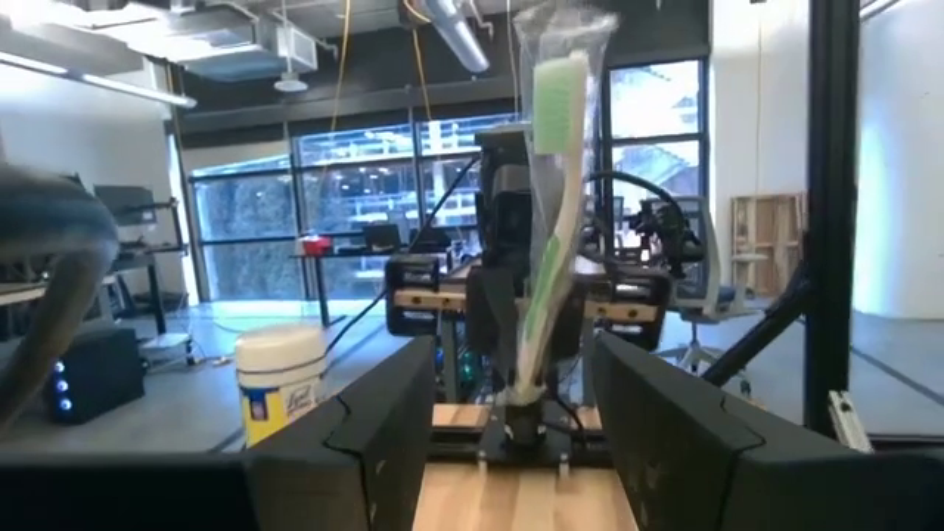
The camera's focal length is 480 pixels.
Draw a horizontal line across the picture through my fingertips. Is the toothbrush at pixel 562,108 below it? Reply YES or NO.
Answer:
NO
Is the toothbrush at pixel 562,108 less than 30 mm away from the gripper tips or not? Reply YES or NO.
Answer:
NO
